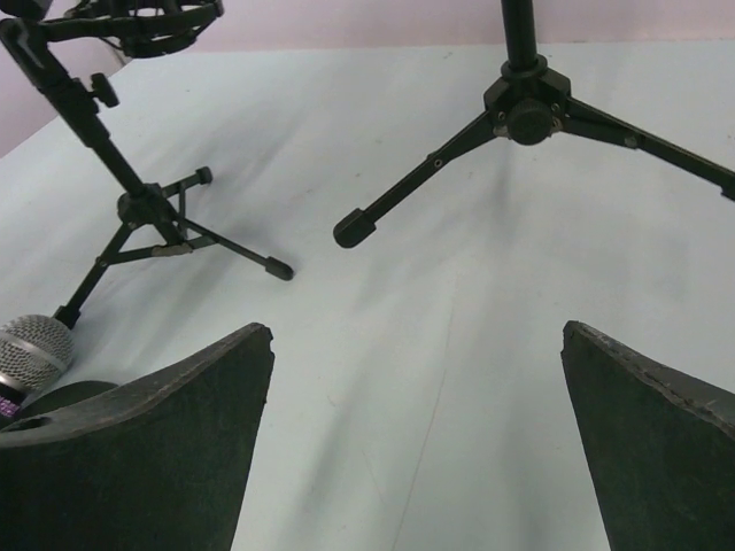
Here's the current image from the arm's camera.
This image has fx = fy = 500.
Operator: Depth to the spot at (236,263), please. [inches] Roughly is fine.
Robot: 17 inches, roughly.
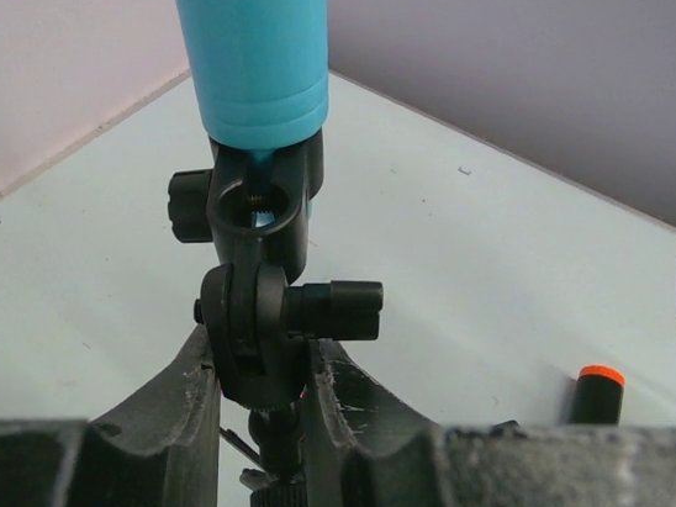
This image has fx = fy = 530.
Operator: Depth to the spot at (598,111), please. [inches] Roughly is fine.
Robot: 24 inches, roughly.
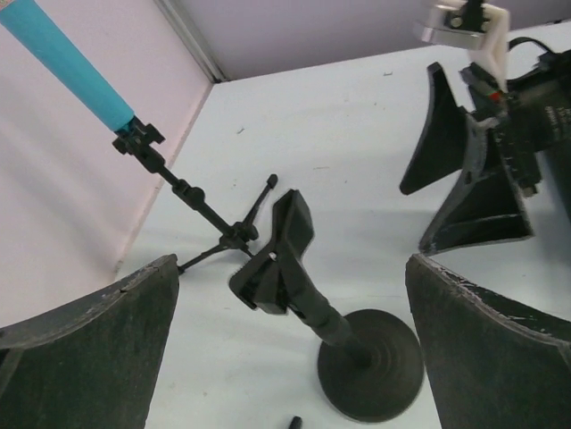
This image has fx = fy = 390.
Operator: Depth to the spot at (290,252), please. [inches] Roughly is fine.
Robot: 9 inches, roughly.
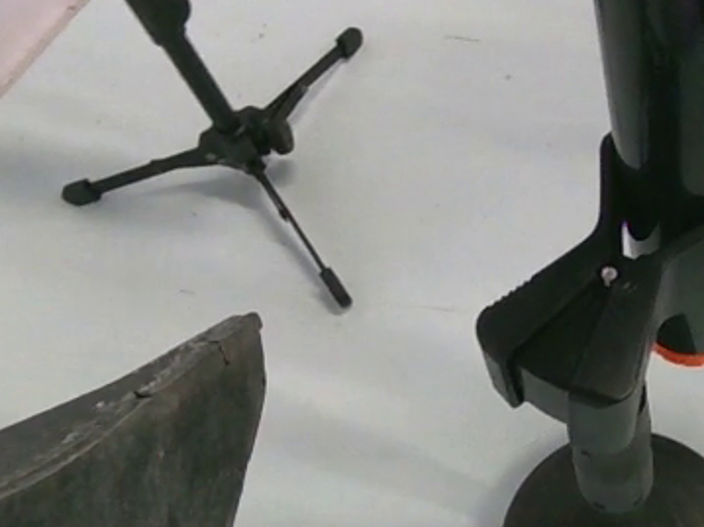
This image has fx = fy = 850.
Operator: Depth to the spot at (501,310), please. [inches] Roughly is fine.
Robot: 7 inches, roughly.
